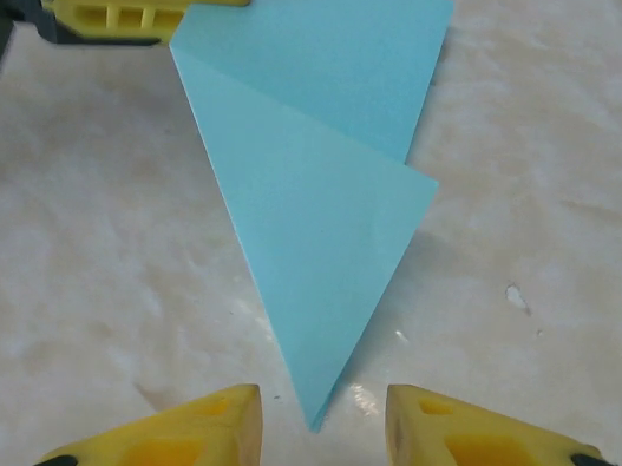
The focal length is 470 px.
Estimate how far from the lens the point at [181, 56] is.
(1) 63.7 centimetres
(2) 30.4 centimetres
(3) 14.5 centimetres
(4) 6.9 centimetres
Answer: 3
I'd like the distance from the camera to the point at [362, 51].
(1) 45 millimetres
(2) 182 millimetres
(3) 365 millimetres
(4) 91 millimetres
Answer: 2
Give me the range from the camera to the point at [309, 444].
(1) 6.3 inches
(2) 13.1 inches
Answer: 1
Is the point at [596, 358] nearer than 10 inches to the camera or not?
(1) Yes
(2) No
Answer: 1
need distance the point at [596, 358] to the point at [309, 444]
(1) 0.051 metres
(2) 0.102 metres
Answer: 2
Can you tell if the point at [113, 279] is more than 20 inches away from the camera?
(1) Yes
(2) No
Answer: 2
